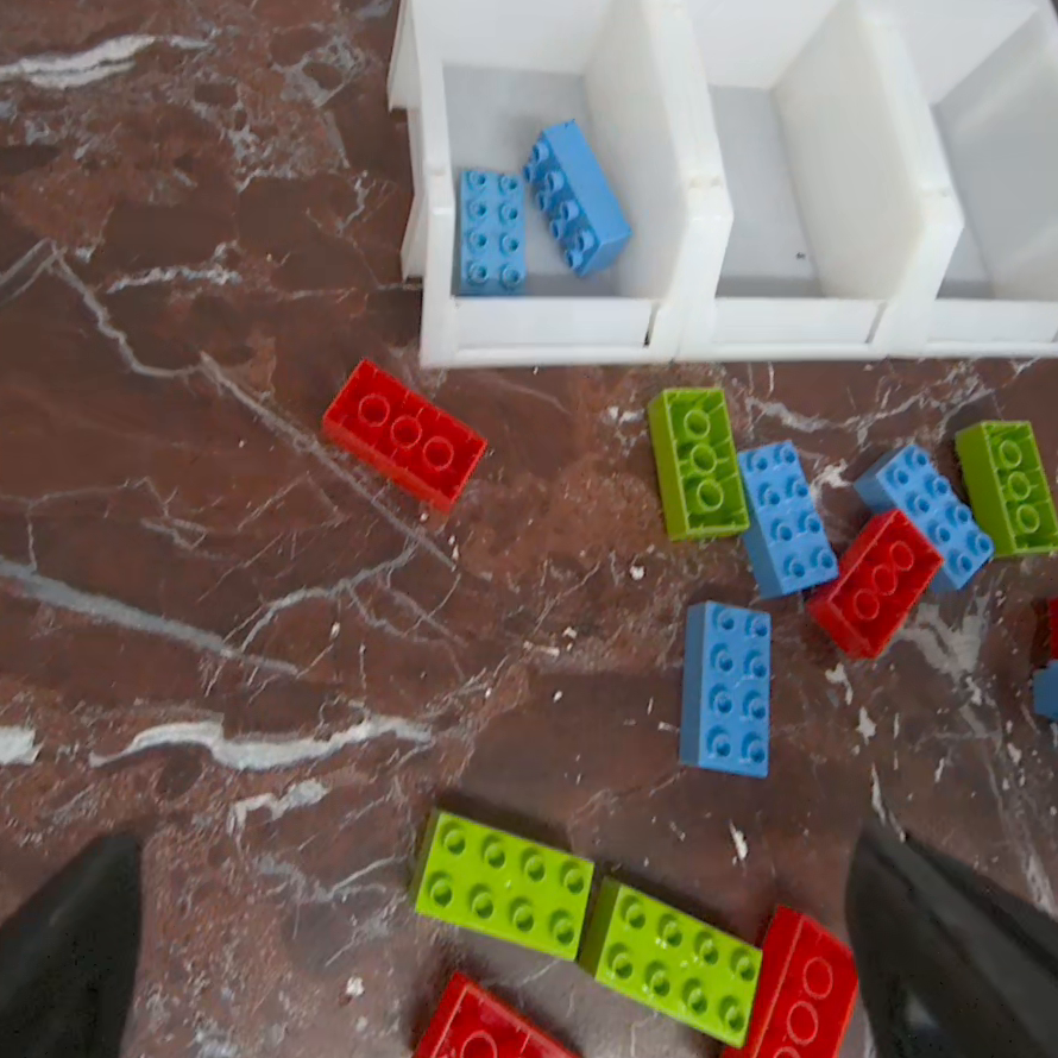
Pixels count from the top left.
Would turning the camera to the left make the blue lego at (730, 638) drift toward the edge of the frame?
yes
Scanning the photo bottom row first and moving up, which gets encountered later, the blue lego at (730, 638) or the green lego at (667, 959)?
the blue lego
